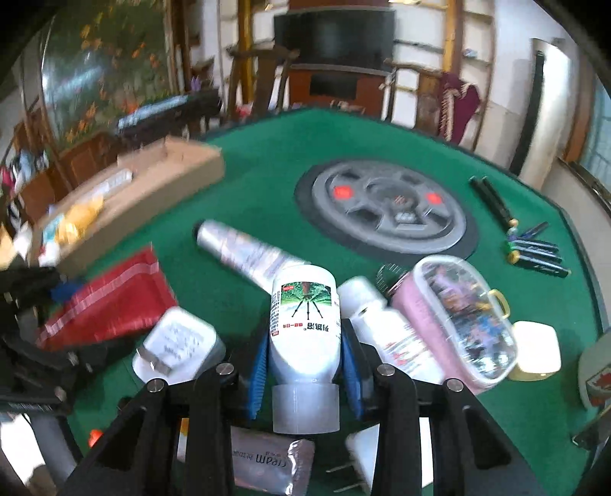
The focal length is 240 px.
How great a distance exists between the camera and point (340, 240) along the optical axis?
8.10 inches

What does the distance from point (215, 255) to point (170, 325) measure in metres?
0.077

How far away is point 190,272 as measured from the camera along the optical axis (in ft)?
0.590

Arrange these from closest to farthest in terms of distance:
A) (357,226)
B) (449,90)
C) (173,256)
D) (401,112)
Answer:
1. (173,256)
2. (357,226)
3. (449,90)
4. (401,112)

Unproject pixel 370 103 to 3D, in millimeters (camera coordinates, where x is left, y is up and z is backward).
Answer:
(-653, 1525, -1788)

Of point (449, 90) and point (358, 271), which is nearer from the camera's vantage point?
point (358, 271)

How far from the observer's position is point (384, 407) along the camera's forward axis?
0.062m

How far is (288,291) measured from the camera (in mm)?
108

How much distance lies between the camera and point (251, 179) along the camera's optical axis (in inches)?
11.29

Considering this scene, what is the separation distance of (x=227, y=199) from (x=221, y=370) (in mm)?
219

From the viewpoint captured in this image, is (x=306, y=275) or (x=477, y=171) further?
(x=477, y=171)

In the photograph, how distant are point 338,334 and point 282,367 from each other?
0.095 ft

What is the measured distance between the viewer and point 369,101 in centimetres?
177.3

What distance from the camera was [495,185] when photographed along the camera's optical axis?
0.332 metres

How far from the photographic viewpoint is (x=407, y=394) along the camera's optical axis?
61 mm

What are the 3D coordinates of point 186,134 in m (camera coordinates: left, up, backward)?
(1.002, 1.119, -1.624)

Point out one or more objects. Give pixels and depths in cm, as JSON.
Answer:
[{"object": "white bottle", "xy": [305, 324], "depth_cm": 9.7}]

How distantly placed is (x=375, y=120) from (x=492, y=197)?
42.3cm
